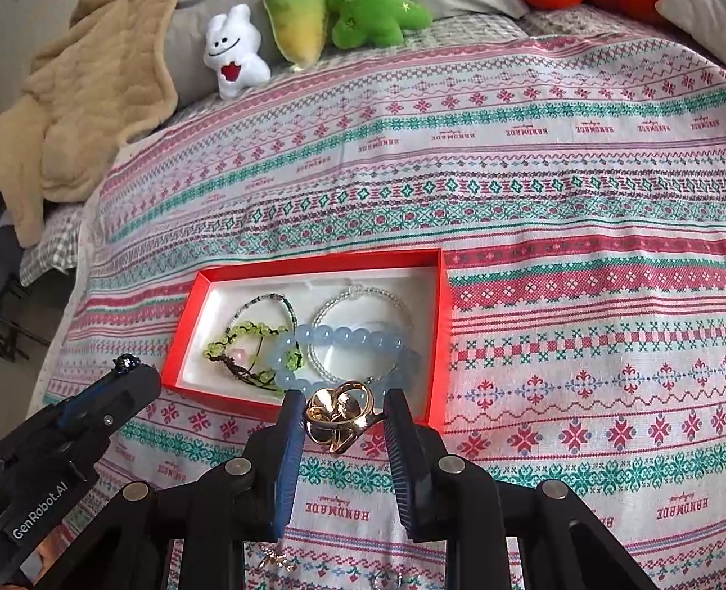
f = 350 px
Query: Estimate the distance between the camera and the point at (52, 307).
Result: 112.0 cm
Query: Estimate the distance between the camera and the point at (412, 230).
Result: 25.7 cm
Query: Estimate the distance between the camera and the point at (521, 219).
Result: 23.2 cm
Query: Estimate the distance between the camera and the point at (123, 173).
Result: 51.6 cm
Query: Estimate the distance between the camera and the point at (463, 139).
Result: 29.4 cm
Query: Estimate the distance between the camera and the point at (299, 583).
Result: 15.6 cm
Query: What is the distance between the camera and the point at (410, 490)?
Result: 6.9 cm
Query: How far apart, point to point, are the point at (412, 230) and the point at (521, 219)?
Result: 8.3 cm
